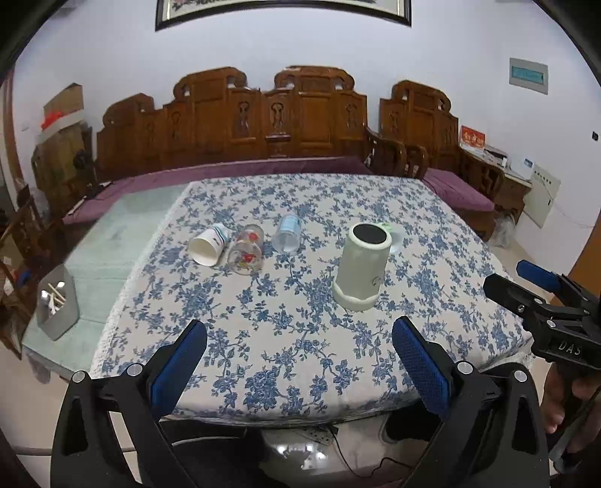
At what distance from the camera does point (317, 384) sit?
29.0cm

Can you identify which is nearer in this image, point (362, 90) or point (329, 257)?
point (329, 257)

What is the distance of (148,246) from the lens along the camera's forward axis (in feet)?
1.71

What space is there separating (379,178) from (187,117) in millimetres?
1323

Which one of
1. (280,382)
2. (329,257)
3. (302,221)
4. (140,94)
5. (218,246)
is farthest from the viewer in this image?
(140,94)

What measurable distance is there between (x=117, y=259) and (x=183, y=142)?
1205mm

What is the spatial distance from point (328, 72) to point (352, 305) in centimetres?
150.8

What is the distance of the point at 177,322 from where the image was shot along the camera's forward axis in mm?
357

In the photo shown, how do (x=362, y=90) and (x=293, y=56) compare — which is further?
(x=362, y=90)

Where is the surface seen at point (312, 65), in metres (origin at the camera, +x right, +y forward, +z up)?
(0.081, 1.148, 1.257)

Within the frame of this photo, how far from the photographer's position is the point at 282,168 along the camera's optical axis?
4.075 feet

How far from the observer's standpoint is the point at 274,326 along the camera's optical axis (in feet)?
1.20

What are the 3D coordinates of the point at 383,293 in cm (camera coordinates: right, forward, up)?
(16.0, 42.3, -7.4)

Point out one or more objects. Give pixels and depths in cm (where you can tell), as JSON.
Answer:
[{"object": "glass tumbler", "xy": [246, 250]}, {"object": "cream cup", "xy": [361, 272], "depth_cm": 34.3}, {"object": "worktop", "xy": [286, 353], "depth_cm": 32.9}]

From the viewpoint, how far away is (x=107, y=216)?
26.63 inches

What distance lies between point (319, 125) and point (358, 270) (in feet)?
4.39

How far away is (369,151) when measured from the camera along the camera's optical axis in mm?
1341

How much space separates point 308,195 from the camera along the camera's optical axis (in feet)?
2.39
